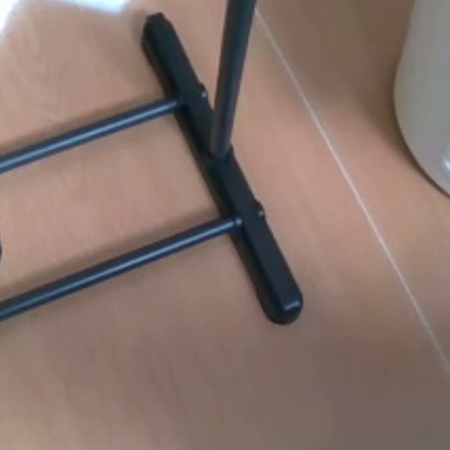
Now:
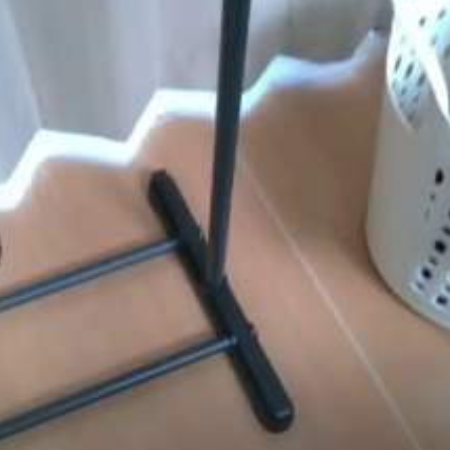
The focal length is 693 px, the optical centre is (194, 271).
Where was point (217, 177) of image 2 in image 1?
[230, 34]
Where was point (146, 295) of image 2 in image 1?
[139, 165]
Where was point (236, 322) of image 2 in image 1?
[242, 201]
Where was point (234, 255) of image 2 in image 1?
[241, 120]
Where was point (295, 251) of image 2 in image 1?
[312, 116]
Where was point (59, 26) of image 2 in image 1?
out of view
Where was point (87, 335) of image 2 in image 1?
[73, 211]
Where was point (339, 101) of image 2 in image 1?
out of view
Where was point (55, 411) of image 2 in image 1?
[38, 298]
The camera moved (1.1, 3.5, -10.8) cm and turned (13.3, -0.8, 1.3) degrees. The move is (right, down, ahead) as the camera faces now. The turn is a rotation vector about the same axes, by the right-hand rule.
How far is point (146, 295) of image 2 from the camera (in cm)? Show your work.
In image 1: (139, 165)
Lens distortion: small
Corrected for the turn = (139, 165) rotated by (-13.3, 0.8, -1.3) degrees = (149, 328)
Disparity in y = 328 - 295 = 33 px
Pixels from centre = 328 - 271 = 57 px
Depth = (focal length * move down - pixels from centre * move ahead) / disparity = (693 * 3.5 - 57 * (-10.8)) / 33 = (2425.5 - (-615.6)) / 33 = 3041.1 / 33 = 92.2 cm
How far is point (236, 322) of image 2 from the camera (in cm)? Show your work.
In image 1: (242, 201)
Lens distortion: small
Corrected for the turn = (242, 201) rotated by (-13.3, 0.8, -1.3) degrees = (252, 361)
Disparity in y = 361 - 322 = 39 px
Pixels from centre = 361 - 271 = 90 px
Depth = (focal length * move down - pixels from centre * move ahead) / disparity = (693 * 3.5 - 90 * (-10.8)) / 39 = (2425.5 - (-972)) / 39 = 3397.5 / 39 = 87.1 cm
